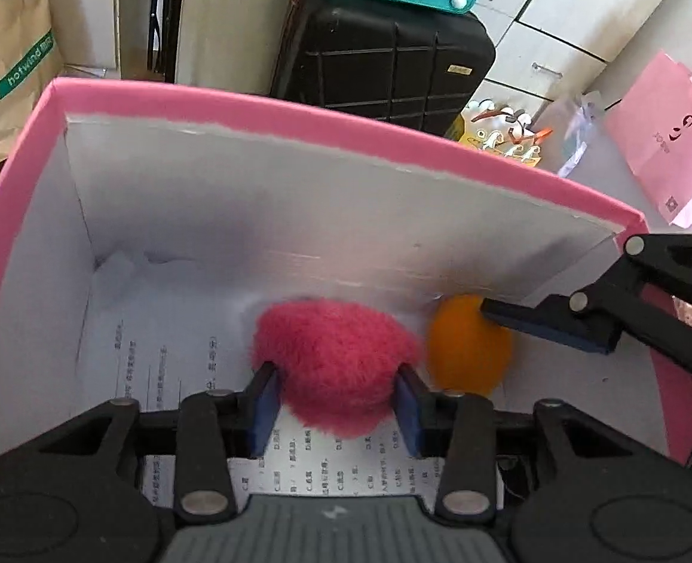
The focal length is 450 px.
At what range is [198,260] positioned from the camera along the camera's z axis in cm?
16.6

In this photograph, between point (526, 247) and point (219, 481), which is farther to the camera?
point (526, 247)

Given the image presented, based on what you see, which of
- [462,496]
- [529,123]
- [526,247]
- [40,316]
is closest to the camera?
[462,496]

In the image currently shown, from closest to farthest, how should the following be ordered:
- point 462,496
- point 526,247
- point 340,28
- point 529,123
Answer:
point 462,496
point 526,247
point 340,28
point 529,123

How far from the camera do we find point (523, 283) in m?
0.189

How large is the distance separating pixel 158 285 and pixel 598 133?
1143 mm

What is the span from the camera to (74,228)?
0.409 ft

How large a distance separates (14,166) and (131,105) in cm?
3.5

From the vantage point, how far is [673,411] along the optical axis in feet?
0.401

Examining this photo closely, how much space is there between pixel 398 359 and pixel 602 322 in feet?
0.232

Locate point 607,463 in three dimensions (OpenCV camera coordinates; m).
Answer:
(0.047, 0.033, 0.065)

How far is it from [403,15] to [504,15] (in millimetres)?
369

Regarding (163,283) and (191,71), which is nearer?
(163,283)

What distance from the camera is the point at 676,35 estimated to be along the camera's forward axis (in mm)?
720

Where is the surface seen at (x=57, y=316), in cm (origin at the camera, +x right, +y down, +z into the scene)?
(-8.9, 1.1, 11.7)

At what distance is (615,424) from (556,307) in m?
0.057

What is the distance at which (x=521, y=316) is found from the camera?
154 mm

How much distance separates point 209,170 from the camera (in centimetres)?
12.1

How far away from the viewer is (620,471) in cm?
6.1

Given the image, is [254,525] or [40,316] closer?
[254,525]

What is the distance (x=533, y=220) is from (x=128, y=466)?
0.144 m

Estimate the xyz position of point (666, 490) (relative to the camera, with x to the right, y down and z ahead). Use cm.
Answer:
(5.2, 3.4, 5.2)

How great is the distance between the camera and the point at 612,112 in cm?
86.2
